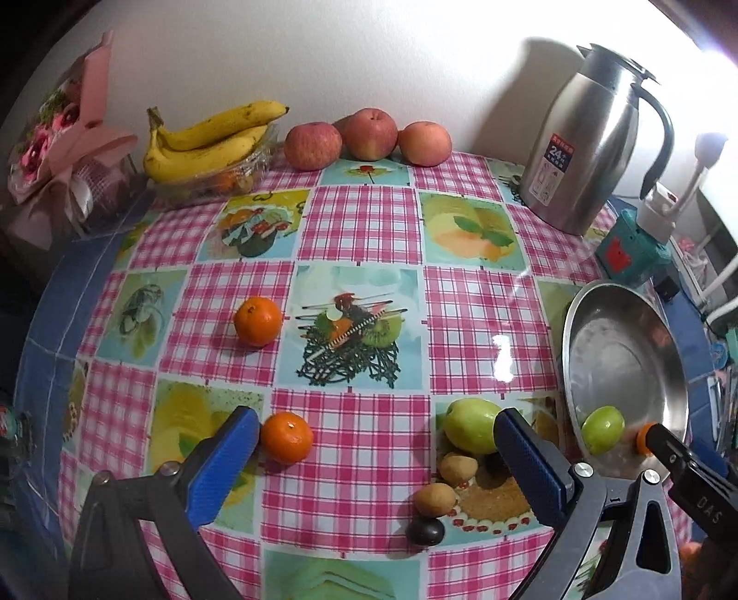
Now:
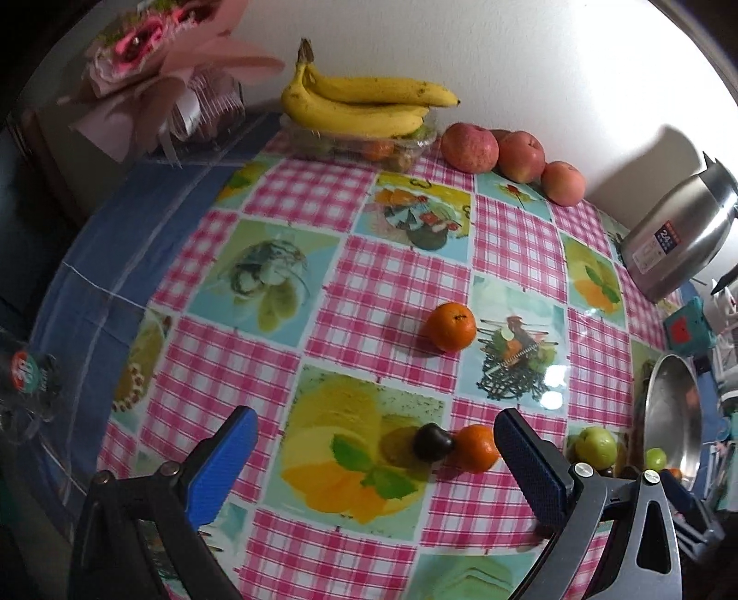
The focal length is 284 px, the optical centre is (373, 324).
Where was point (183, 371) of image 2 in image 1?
[96, 401]
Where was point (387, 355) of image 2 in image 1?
[213, 360]
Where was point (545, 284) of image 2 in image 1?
[389, 250]
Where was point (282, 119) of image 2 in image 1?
[148, 182]
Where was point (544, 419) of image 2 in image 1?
[391, 399]
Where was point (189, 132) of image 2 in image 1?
[86, 214]
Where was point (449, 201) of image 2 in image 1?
[284, 204]
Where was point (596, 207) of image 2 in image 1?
[483, 156]
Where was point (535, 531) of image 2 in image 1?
[406, 534]
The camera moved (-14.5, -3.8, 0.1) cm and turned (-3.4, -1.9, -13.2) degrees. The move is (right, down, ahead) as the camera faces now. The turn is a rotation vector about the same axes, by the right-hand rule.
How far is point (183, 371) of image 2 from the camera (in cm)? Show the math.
In image 1: (96, 401)
Lens distortion: too large to triangulate
Depth by eye ≈ 19.8 cm
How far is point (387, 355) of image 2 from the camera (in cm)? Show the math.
In image 1: (213, 360)
Lens distortion: too large to triangulate
Depth by eye ≈ 22.3 cm
